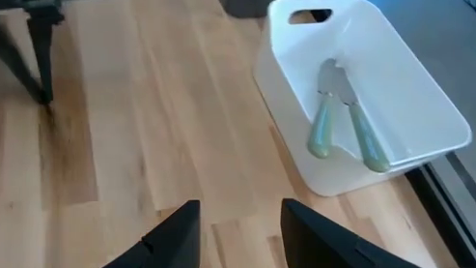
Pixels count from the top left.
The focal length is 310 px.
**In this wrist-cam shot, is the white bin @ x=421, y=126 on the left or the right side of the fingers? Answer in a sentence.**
To center on the white bin @ x=421, y=126, the arm must translate right.

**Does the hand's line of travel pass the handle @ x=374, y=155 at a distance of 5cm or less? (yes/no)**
No

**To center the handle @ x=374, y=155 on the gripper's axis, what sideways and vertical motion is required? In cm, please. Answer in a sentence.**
The alignment correction needed for the handle @ x=374, y=155 in the end effector's frame is 10.9cm to the right and 2.4cm down.

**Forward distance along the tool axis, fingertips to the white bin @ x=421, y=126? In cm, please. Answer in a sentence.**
To be level with the white bin @ x=421, y=126, the gripper must still advance 21.2cm.

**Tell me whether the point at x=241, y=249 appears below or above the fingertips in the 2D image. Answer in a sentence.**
In the 2D image, the point at x=241, y=249 is below the fingertips.

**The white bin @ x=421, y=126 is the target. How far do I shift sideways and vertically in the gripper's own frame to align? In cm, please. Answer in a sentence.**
The in-plane displacement from the gripper axis to the white bin @ x=421, y=126 amounts to 19.9cm to the right and 2.4cm down.

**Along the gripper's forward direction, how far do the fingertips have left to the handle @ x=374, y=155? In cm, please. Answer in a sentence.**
Along the gripper's pointing direction, the handle @ x=374, y=155 lies ahead of the fingertips by 12.5cm.

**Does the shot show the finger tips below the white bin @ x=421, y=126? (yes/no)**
Yes.

